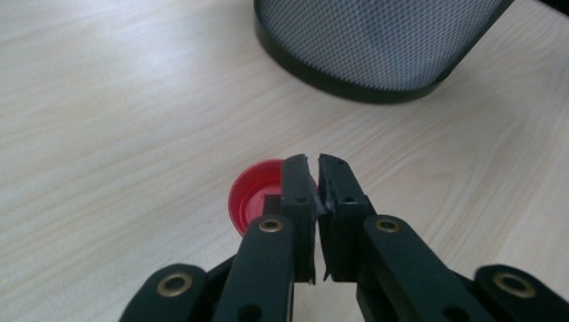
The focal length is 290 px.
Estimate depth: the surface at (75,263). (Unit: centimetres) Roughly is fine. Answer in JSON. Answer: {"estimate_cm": 13}
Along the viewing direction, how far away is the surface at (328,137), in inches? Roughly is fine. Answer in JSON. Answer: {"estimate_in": 8}
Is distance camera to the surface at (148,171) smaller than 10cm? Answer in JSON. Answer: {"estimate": false}
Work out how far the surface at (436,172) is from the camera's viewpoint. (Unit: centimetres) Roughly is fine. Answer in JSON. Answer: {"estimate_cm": 20}
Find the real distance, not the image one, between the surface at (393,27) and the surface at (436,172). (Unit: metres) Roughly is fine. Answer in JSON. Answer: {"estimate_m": 0.10}
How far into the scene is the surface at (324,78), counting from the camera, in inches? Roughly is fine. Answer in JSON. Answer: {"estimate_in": 9}
